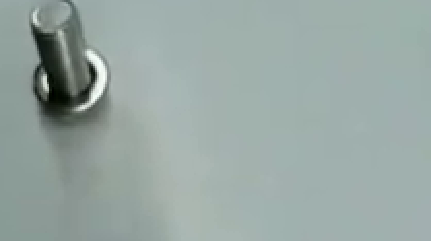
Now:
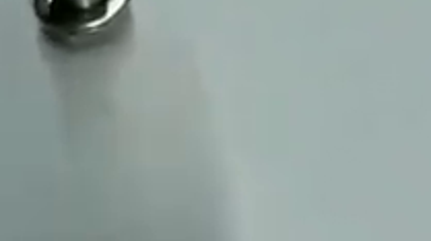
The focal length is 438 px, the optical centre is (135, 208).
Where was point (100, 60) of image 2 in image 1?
[88, 133]
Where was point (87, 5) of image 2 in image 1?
[76, 94]
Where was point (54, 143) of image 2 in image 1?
[56, 198]
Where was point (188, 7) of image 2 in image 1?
[154, 86]
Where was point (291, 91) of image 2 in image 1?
[234, 150]
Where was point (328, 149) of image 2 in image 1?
[263, 193]
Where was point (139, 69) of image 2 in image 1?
[117, 139]
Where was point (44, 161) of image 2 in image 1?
[49, 212]
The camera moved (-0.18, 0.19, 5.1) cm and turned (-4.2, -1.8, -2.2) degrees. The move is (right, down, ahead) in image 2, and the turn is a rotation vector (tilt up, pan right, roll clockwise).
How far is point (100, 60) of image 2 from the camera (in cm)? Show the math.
In image 1: (88, 133)
Lens distortion: too large to triangulate
Depth by eye ≈ 15.0 cm
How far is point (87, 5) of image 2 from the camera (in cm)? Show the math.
In image 1: (76, 94)
Lens distortion: too large to triangulate
Depth by eye ≈ 13.4 cm
